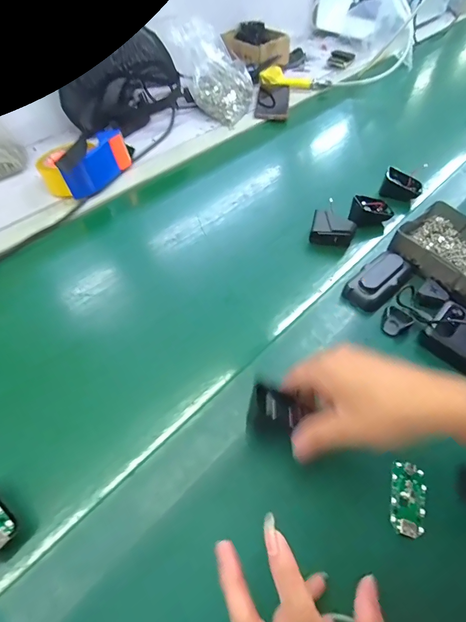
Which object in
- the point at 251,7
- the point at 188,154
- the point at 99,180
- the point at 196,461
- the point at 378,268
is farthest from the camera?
the point at 251,7

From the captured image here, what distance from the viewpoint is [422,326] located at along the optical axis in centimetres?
43.9

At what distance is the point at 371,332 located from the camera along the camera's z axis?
17.87 inches

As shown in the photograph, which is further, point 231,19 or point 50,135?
point 231,19

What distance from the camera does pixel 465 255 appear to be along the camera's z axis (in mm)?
511

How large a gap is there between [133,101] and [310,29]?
27.83 inches

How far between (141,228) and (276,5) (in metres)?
0.901

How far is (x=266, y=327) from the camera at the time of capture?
0.540 metres

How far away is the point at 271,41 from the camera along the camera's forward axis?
0.902m

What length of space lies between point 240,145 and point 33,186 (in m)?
0.431

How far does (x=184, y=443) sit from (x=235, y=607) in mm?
154

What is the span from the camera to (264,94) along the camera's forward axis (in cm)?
94.9

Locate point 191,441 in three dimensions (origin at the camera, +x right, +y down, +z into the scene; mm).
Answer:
(-43, 134, 356)

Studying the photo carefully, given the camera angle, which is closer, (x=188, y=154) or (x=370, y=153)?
(x=188, y=154)

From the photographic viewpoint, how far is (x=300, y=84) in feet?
2.943

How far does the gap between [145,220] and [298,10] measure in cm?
92.7

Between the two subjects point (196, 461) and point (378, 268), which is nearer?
point (196, 461)

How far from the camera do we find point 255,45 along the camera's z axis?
91.2 cm

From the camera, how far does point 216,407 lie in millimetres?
377

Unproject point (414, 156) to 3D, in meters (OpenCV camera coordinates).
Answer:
(0.533, -0.454, 1.018)

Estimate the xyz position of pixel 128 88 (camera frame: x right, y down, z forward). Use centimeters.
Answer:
(-24.8, -52.4, 81.9)

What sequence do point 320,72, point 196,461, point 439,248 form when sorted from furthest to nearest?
1. point 320,72
2. point 439,248
3. point 196,461

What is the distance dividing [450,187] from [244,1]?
929 millimetres
